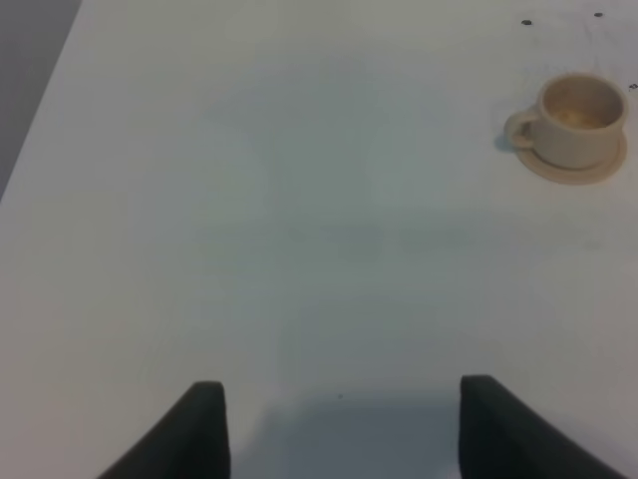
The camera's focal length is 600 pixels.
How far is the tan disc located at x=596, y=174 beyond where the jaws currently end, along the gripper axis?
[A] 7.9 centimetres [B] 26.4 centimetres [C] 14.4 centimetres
B
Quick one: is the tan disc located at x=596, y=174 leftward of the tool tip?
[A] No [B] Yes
A
